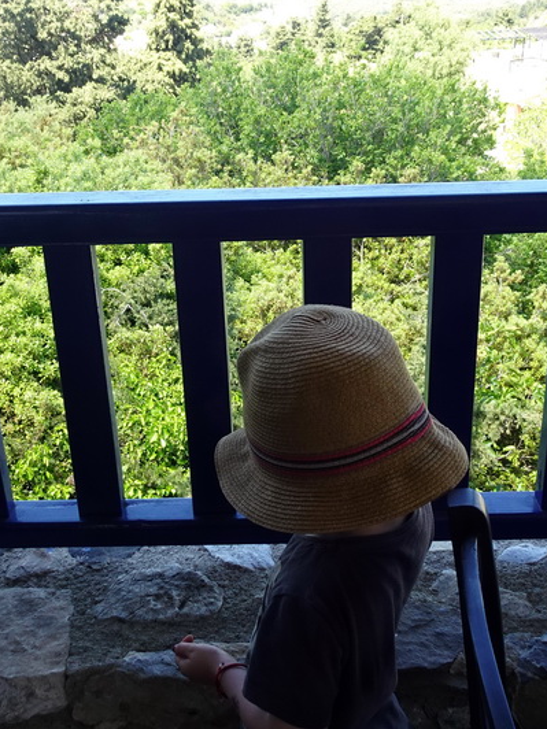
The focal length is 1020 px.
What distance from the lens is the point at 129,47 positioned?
25.1m

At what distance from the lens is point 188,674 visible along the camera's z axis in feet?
4.41

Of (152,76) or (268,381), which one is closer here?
(268,381)

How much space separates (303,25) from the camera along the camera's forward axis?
2644 centimetres

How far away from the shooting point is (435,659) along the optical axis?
61.2 inches

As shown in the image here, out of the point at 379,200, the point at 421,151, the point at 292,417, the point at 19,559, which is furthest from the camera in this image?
the point at 421,151

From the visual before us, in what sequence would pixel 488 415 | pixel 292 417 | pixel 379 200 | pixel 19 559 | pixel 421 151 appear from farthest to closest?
pixel 421 151, pixel 488 415, pixel 19 559, pixel 379 200, pixel 292 417

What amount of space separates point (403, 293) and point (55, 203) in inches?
660

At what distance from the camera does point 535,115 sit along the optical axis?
24934 mm

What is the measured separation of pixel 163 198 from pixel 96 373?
326 millimetres

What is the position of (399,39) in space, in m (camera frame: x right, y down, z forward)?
(3.21, -8.31, 26.11)

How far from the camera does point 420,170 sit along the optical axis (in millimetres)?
22810

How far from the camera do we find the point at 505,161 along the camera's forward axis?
24.6 meters

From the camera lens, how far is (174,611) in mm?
1664

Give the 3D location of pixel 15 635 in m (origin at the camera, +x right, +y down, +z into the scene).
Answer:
(-0.42, 0.44, 1.63)

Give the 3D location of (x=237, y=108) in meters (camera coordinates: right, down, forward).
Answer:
(-0.82, -5.87, 23.38)

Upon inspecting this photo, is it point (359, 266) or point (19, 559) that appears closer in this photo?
point (19, 559)

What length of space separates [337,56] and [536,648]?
25.6m

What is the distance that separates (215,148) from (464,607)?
23.0 m

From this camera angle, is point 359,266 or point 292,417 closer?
point 292,417

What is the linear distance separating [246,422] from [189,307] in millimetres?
456

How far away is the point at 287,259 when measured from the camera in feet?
61.4

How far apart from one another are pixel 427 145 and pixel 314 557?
75.3ft
